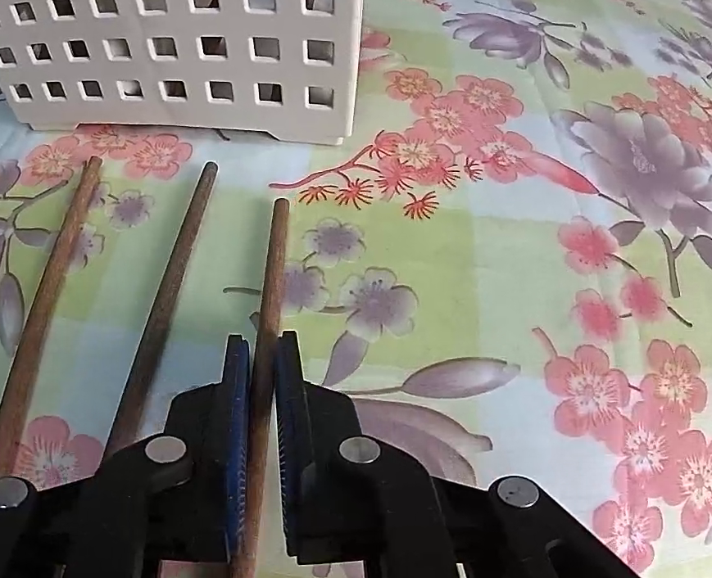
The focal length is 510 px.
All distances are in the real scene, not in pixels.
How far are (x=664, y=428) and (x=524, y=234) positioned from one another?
0.263ft

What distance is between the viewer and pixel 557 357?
141 mm

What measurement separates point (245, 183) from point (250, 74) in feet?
0.12

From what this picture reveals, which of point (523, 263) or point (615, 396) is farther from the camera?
point (523, 263)

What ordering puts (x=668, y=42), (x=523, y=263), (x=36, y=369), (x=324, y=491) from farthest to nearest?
1. (x=668, y=42)
2. (x=523, y=263)
3. (x=36, y=369)
4. (x=324, y=491)

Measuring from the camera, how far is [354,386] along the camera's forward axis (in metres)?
0.13

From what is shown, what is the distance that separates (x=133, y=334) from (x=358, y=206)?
82mm

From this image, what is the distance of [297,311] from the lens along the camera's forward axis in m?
0.14

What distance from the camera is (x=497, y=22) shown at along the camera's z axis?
239mm

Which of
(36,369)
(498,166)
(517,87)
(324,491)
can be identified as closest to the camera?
(324,491)

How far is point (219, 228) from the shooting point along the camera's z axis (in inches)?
6.15

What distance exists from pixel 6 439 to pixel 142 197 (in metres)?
0.09

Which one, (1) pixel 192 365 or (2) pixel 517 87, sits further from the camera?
(2) pixel 517 87

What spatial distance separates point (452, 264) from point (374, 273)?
25 mm

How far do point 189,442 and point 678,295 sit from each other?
0.16 metres

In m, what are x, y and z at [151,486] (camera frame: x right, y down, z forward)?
(-0.029, 0.030, 0.067)

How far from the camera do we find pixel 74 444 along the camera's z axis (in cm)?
11.6

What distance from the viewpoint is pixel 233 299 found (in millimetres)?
144

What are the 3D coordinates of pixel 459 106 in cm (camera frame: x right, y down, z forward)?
(4.5, -7.3, 19.7)

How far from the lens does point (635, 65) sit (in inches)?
9.17

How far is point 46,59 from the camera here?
14.5 centimetres

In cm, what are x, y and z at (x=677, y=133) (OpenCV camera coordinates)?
(16.2, -6.8, 20.4)

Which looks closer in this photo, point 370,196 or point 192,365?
point 192,365
